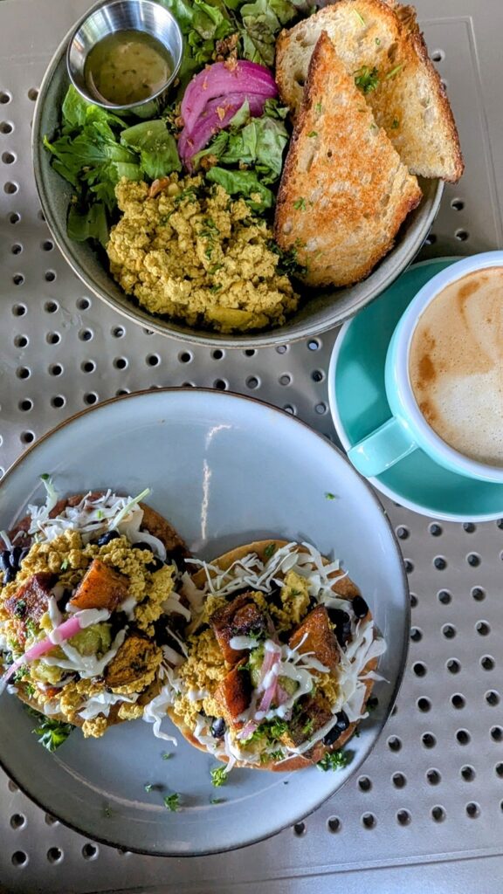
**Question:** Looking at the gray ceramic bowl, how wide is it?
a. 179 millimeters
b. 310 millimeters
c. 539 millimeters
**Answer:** a.

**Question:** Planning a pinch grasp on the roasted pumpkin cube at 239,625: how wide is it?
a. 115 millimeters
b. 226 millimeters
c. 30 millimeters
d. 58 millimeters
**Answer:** c.

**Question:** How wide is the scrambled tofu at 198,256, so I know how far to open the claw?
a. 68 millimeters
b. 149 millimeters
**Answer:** a.

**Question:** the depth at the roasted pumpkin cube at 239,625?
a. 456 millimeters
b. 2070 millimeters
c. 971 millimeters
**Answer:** a.

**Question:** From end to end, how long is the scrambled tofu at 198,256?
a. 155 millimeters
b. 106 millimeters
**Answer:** b.

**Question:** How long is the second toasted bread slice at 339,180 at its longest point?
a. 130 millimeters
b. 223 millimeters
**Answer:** a.

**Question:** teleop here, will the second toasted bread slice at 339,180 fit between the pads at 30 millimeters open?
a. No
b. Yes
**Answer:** a.

